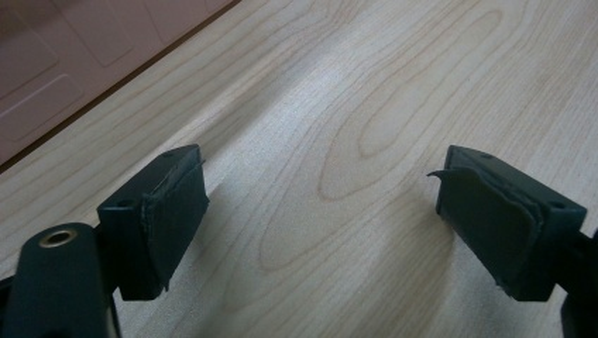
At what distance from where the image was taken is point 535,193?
65mm

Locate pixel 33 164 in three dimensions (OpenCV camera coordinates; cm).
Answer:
(-9.7, -0.2, 11.1)

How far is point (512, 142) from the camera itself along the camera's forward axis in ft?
0.377

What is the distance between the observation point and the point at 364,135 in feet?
0.379

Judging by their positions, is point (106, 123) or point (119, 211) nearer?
point (119, 211)

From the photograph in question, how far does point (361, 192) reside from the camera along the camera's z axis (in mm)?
106

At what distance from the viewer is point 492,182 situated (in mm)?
72

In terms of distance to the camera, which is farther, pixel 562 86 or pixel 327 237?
pixel 562 86

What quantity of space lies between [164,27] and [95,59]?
0.029m

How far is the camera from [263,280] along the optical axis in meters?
0.094

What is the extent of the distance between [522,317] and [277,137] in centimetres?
9.7

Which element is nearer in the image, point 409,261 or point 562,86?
point 409,261

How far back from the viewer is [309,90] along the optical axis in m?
0.124

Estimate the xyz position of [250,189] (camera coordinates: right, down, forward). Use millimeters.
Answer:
(-17, 7, 107)

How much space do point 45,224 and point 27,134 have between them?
0.034 metres

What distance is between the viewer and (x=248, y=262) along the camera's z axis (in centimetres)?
9.7
